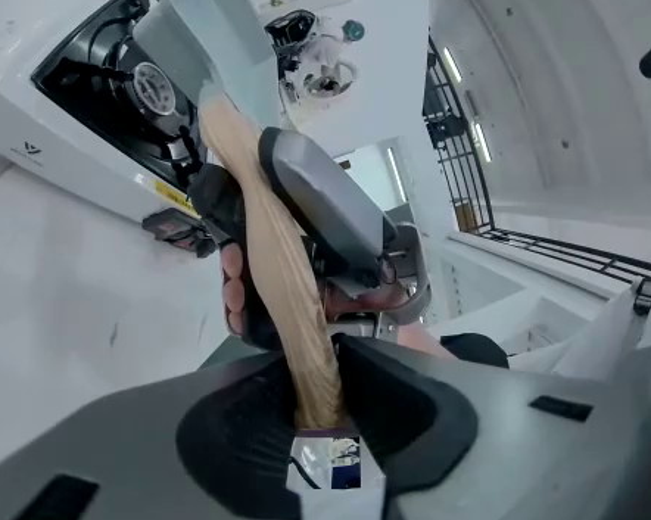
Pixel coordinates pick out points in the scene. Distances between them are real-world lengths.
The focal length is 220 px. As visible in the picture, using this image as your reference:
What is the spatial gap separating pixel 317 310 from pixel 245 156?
0.238 ft

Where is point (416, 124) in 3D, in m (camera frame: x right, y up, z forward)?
(1.132, 1.652, 2.315)

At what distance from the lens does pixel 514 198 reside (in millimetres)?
4076

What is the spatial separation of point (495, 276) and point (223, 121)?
9.979 feet

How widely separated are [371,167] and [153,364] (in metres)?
4.744

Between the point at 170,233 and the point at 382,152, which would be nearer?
the point at 170,233

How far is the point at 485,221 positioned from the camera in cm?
397.8

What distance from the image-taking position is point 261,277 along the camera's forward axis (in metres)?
0.091

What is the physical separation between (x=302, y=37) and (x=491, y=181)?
5.218 m

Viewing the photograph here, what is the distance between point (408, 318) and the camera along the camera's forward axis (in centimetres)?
17.3

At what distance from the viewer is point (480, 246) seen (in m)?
2.921

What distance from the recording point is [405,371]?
0.239 feet

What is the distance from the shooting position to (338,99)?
2163 mm

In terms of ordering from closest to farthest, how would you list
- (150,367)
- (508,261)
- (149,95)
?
(149,95), (150,367), (508,261)

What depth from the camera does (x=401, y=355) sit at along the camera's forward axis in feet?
0.278

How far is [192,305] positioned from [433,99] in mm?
5019

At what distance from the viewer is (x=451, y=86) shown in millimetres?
3256

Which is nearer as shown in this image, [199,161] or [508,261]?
[199,161]

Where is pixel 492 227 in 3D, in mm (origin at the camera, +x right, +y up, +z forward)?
(3427, 577, 3887)

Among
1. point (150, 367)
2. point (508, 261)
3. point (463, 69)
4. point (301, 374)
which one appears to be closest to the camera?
point (301, 374)

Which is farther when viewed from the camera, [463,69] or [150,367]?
[463,69]

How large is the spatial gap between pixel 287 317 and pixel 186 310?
28.7 centimetres

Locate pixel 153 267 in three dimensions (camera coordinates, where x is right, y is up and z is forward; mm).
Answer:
(-227, -16, 255)
